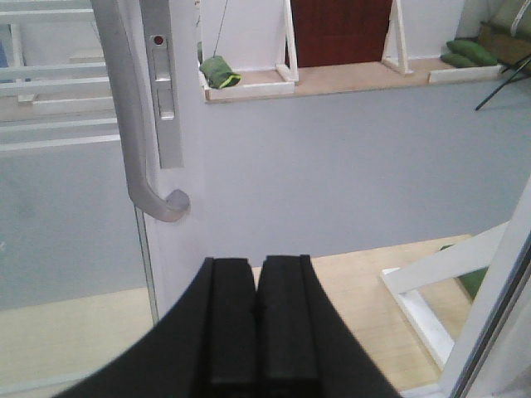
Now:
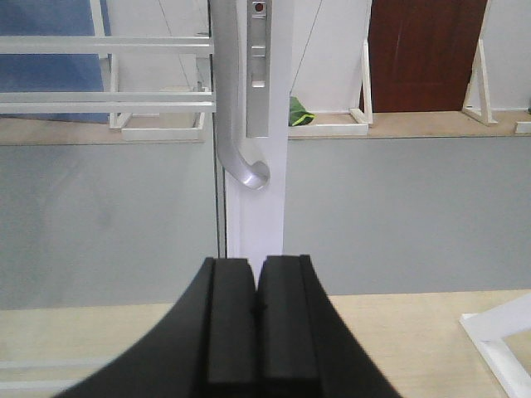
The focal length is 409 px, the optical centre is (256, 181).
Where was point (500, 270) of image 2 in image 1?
[415, 222]
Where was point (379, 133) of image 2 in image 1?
[305, 91]
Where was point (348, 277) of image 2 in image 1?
[281, 242]
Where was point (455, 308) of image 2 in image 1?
[377, 265]
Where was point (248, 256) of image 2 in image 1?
[175, 276]
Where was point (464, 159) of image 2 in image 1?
[383, 113]
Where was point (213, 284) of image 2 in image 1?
on the gripper
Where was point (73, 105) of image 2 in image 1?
out of view
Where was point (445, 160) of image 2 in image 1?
[366, 115]
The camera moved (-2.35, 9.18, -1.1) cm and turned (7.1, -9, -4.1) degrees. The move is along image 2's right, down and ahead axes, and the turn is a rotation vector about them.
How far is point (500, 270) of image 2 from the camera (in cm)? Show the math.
Match in image 1: (415, 222)
Lens distortion: small
Corrected for the turn = (415, 222) rotated by (-7.1, 9, 4.1) degrees = (494, 295)
Shift in y = 295 - 270 = 25 px
Pixels from centre = 295 - 181 = 114 px
Depth = (focal length × move down - pixels from centre × move ahead) / shift = (409 × 9.18 - 114 × (-1.1)) / 25 = (3754.62 - (-125.4)) / 25 = 3880.02 / 25 = 155.2 cm
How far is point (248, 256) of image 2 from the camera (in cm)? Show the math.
Match in image 1: (175, 276)
Lens distortion: small
Corrected for the turn = (175, 276) rotated by (-7.1, 9, 4.1) degrees = (230, 325)
Shift in y = 325 - 256 = 69 px
Pixels from centre = 325 - 181 = 144 px
Depth = (focal length × move down - pixels from centre × move ahead) / shift = (409 × 9.18 - 144 × (-1.1)) / 69 = (3754.62 - (-158.4)) / 69 = 3913.02 / 69 = 56.7 cm
